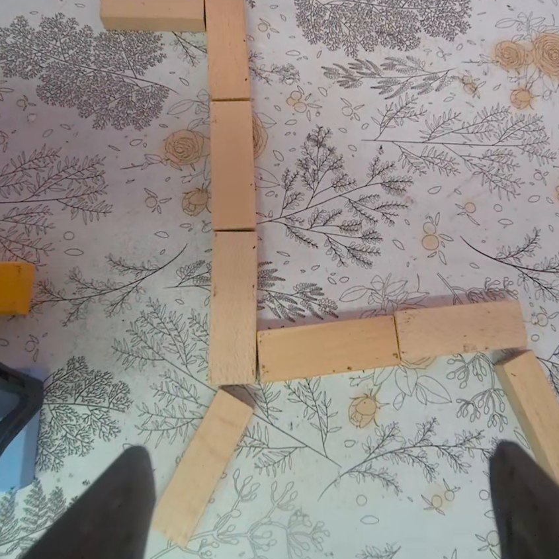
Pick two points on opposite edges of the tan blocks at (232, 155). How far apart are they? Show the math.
Physical size: about 8.9 cm
Opposite edges: (232, 101), (233, 230)
Apparent size = sqrt((233 - 232)^2 + (230 - 101)^2) = 129 px
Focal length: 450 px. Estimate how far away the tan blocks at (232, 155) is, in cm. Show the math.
Distance = focal length * physical size / apparent size = 450 * 8.9 / 129 = 31.0 cm
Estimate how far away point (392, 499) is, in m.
0.278
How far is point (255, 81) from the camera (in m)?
0.347
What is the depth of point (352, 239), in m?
0.321
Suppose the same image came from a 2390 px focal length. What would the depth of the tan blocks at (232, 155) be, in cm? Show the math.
Distance = focal length * physical size / apparent size = 2390 * 8.9 / 129 = 164.9 cm
